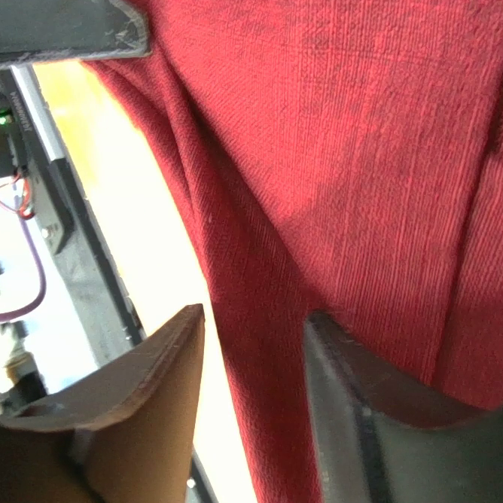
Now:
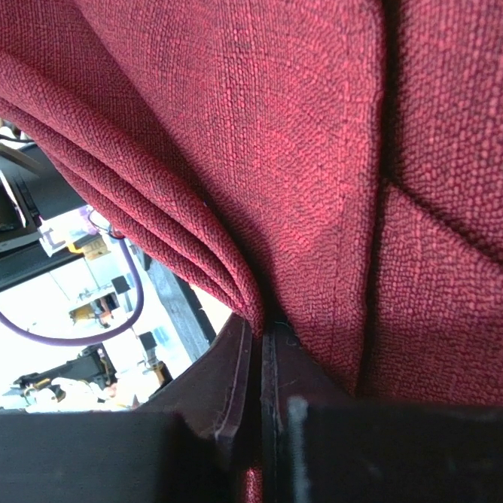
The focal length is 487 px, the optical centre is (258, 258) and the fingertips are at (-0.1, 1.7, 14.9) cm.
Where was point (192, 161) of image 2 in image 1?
[239, 152]
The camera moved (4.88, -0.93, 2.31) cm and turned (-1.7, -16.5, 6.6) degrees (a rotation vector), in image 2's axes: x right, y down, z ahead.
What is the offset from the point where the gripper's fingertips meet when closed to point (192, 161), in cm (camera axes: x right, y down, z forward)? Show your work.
In image 1: (239, 152)
Lens distortion: small
Corrected for the turn = (239, 152) rotated by (1.7, 16.5, -6.6) degrees = (368, 128)
Shift in x = 368 - 192 = 176 px
Pixels from centre = 368 - 258 = 110 px
Depth = (focal length * move right - pixels from centre * move ahead) / shift = (487 * 4.88 - 110 * 2.31) / 176 = (2376.56 - 254.1) / 176 = 2122.46 / 176 = 12.1 cm
Right of the camera = (x - centre x) * depth / focal length = (192 - 258) * 12.1 / 487 = -1.6 cm
Down from the camera = (y - centre y) * depth / focal length = (161 - 258) * 12.1 / 487 = -2.4 cm
Offset = (right, down, depth) - fingertips = (-1.6, -2.4, 12.1) - (-0.1, 1.7, 14.9) = (-1.5, -4.1, -2.8) cm
Would the fingertips close on that exact spot? no
